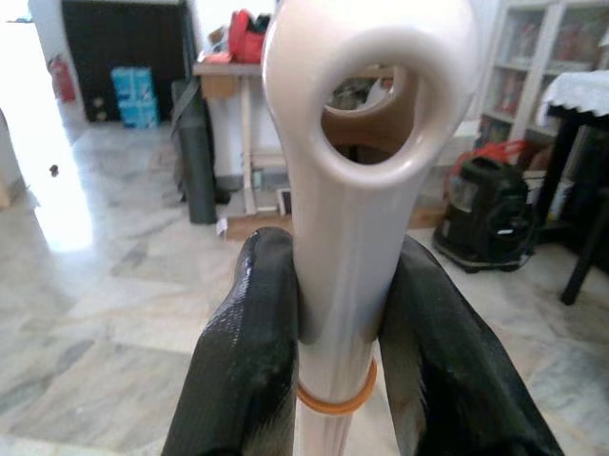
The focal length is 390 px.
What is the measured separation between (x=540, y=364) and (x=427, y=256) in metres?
1.264

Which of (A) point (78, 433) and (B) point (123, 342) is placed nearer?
(A) point (78, 433)

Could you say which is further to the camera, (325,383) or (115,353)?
(115,353)

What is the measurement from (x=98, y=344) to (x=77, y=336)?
80 millimetres

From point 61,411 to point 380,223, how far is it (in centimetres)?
115.1

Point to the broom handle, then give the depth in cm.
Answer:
[346,237], 6.5 cm

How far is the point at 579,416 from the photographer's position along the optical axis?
3.165ft

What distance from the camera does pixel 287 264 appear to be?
0.260 feet

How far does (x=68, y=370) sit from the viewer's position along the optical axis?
1.033 meters

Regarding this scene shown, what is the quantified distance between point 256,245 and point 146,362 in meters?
1.134

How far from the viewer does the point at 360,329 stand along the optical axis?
82 millimetres

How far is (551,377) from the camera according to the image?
107.0 cm

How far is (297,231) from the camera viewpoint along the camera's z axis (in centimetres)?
7.2

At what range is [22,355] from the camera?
1.069 meters

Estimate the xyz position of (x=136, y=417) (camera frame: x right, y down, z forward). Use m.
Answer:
(-0.417, 0.454, 0.921)

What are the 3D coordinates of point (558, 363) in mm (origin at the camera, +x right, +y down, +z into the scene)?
(708, 390, 1115)

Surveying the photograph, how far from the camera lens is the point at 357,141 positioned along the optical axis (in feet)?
0.222

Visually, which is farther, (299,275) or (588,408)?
(588,408)
